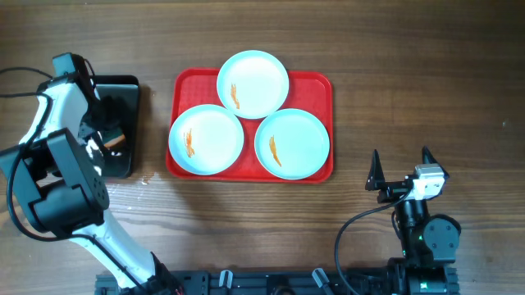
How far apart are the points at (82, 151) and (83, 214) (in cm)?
8.6
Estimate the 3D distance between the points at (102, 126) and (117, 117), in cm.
3.8
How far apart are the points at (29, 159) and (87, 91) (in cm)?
20.6
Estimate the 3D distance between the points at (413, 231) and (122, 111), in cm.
66.1
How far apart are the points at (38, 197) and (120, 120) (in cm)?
37.7
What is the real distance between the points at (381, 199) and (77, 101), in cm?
57.1
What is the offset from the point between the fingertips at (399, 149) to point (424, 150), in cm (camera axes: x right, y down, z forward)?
4.8, 0.2, -0.6
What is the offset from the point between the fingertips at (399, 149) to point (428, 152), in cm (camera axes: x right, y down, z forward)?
5.1, 0.6, -1.8
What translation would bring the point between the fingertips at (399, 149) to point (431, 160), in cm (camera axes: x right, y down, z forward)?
5.0, 2.0, -3.0
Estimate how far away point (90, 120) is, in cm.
77.1
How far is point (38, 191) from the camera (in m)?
0.486
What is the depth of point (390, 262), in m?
0.730
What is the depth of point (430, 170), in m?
0.742
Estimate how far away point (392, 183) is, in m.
0.684
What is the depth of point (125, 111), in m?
0.865
